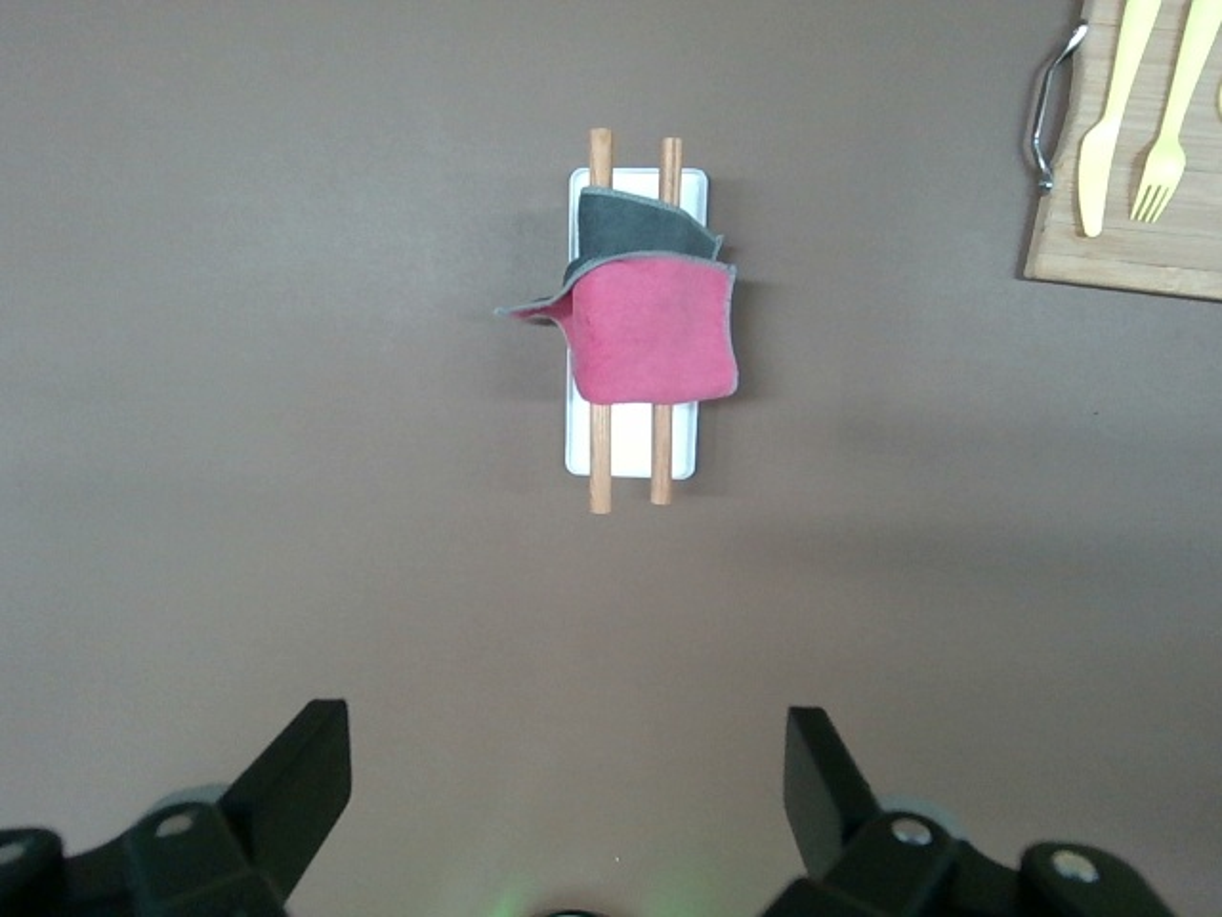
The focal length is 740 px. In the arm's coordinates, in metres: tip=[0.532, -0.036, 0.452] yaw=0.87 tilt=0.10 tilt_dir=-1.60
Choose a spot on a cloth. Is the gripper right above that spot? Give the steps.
Cloth: at (653, 327)
Where the gripper would land: (647, 462)
Error right in the picture ≈ 0.009 m
Error up in the picture ≈ 0.102 m
Picture right, in the arm's axes = (cos(yaw), sin(yaw)) = (cos(0.87), sin(0.87)) = (0.645, 0.764)
Picture up, in the arm's axes = (-sin(yaw), cos(yaw)) = (-0.764, 0.645)
Move = error right × picture right + error up × picture up = 0.009 × (0.645, 0.764) + 0.102 × (-0.764, 0.645) = (-0.072, 0.073) m
Goal = tip + move = (0.532, -0.036) + (-0.072, 0.073) = (0.460, 0.037) m
Length of the move = √((-0.072)² + 0.073²) = 0.103 m
Lined up (within 0.02 m)? 0.103 ≥ 0.02, so no
